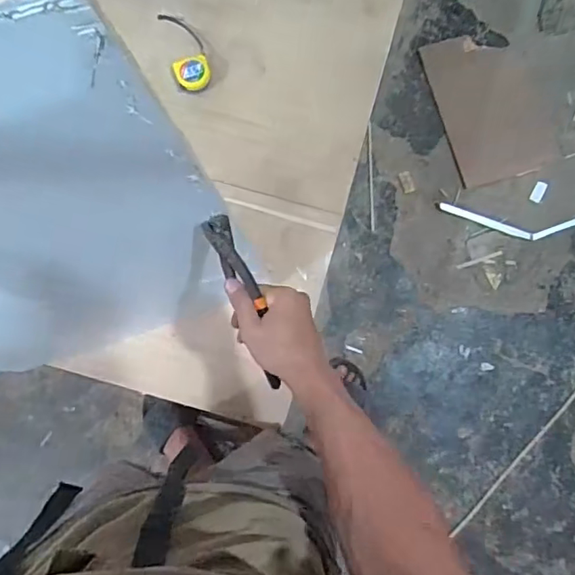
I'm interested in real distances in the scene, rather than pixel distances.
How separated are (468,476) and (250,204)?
85.3 centimetres

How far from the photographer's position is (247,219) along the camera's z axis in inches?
40.47

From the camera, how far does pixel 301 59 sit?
1.054m

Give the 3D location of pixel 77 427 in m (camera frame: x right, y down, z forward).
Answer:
(-0.530, 0.354, 1.390)

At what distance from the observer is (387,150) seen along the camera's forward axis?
1400 millimetres

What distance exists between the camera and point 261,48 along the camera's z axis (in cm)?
107.3

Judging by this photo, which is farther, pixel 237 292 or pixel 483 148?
pixel 483 148

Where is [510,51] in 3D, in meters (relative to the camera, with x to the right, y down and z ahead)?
(0.618, -0.654, 1.395)

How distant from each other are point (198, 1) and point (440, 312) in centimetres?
92.5

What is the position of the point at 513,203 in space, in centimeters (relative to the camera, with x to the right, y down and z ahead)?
(60.9, -22.7, 137.8)

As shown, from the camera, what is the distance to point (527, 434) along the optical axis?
1.305m

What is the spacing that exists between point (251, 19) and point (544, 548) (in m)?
1.396

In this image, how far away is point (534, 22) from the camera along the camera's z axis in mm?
1416

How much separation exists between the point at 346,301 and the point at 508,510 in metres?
0.647

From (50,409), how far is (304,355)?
1.072m

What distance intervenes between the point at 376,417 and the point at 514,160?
0.774 meters

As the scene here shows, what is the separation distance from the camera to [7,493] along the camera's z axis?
4.579ft

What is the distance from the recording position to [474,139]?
1.383 meters

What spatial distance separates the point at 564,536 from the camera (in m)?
1.272

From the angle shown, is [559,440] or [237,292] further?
[559,440]
